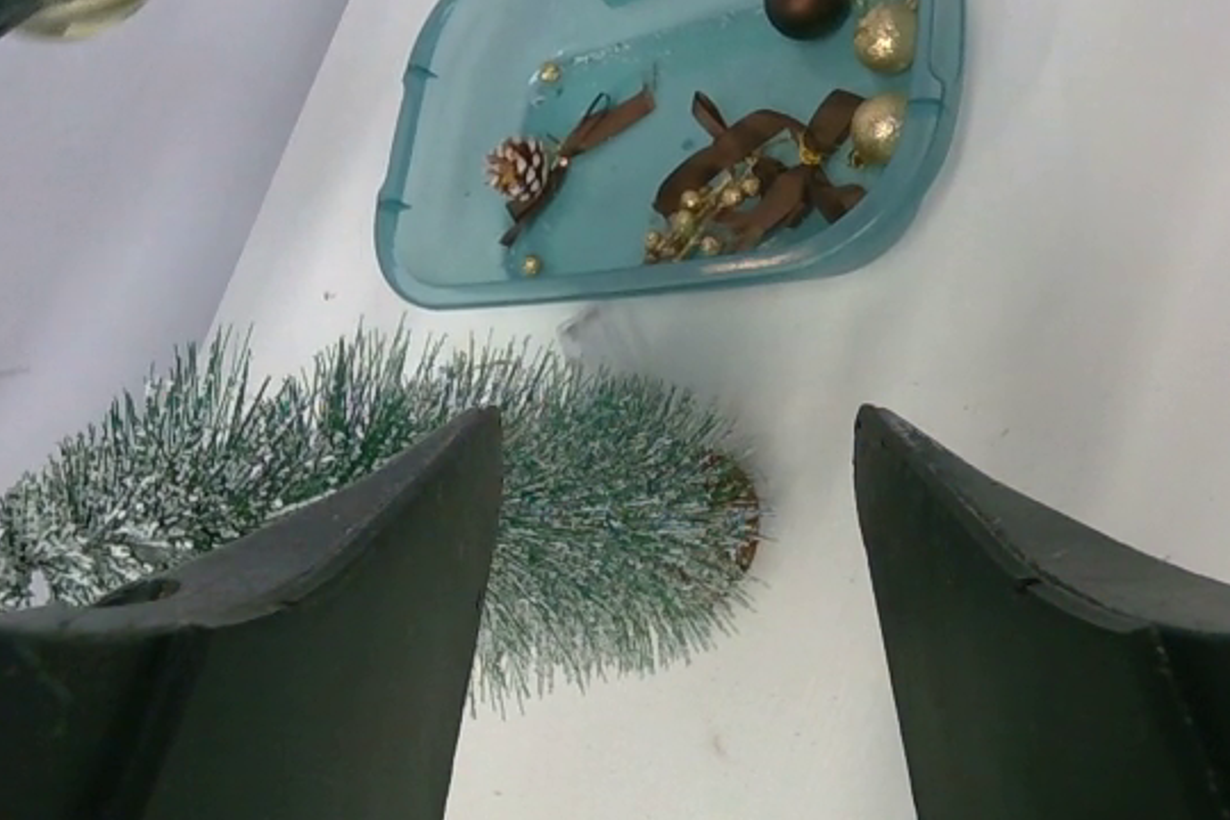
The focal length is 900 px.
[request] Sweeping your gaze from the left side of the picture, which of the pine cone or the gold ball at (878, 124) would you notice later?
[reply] the gold ball
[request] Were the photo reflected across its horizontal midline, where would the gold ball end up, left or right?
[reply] right
